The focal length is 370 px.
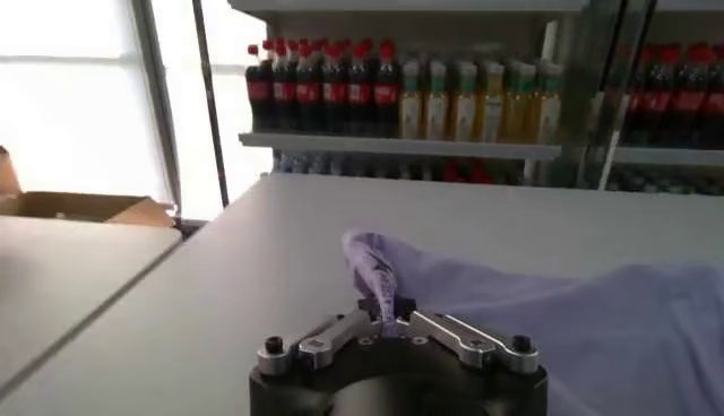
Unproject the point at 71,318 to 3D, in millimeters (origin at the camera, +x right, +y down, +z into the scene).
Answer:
(-197, 71, 252)

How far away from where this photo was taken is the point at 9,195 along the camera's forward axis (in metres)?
1.812

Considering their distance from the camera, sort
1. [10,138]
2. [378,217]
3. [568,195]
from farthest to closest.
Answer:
[10,138] > [568,195] > [378,217]

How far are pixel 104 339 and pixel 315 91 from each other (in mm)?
874

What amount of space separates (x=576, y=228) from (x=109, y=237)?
475 mm

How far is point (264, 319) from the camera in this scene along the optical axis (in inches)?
10.58

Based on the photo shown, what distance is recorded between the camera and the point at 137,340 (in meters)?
0.240

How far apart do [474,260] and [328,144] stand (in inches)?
29.91

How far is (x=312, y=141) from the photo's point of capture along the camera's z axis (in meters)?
1.042

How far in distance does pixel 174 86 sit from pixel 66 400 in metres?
1.847

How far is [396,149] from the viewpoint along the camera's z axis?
3.361ft

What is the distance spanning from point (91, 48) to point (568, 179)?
2081 mm

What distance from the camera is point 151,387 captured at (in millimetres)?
211

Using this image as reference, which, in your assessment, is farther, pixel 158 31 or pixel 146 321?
pixel 158 31

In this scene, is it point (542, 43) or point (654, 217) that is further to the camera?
point (542, 43)

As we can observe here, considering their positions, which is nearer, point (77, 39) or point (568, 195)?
point (568, 195)

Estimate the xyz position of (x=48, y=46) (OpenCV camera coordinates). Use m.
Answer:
(-1.490, -0.792, 1.757)

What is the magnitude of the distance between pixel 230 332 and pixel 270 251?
0.109 metres

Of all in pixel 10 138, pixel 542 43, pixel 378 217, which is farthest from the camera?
pixel 10 138

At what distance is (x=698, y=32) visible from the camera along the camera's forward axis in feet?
3.719

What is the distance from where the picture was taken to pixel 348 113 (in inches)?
40.61

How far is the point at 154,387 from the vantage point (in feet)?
0.692

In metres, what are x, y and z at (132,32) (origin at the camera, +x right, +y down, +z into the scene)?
(-1.035, -0.821, 1.671)
